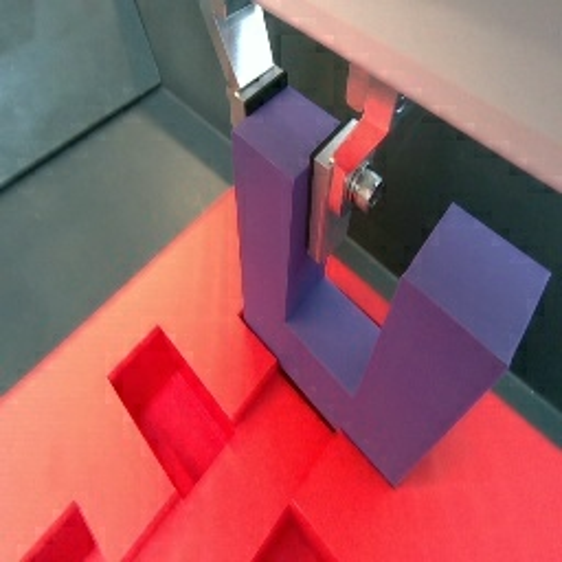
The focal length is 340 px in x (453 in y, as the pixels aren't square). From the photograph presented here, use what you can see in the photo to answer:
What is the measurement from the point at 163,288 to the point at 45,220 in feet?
0.60

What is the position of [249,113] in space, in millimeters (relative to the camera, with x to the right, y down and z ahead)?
(-10, -48, 131)

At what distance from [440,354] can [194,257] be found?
6.19 inches

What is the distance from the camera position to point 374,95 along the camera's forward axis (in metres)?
0.10

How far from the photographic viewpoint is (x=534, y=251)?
0.20m

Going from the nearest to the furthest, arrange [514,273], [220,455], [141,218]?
[514,273], [220,455], [141,218]

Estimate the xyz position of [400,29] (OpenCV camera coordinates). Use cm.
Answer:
(2.5, -3.8, 6.8)

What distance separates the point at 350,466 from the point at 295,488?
0.090 feet

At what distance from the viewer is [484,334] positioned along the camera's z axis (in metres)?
0.09

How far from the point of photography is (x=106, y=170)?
0.34 metres

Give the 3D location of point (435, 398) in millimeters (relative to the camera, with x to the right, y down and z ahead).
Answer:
(52, 29, 111)

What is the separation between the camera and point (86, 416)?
0.17 meters

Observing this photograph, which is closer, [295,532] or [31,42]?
[295,532]

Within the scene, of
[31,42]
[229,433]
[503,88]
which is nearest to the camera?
[503,88]

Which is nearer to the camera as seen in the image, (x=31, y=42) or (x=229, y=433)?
(x=229, y=433)

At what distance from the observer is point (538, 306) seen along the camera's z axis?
0.21 metres

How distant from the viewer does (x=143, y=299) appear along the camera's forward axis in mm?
205

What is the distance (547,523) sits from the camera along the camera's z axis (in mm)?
146

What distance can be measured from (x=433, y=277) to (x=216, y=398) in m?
0.12

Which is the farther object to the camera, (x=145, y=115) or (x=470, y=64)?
(x=145, y=115)

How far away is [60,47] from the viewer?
357 mm

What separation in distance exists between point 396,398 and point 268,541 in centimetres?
8.5

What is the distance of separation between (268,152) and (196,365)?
0.334 ft
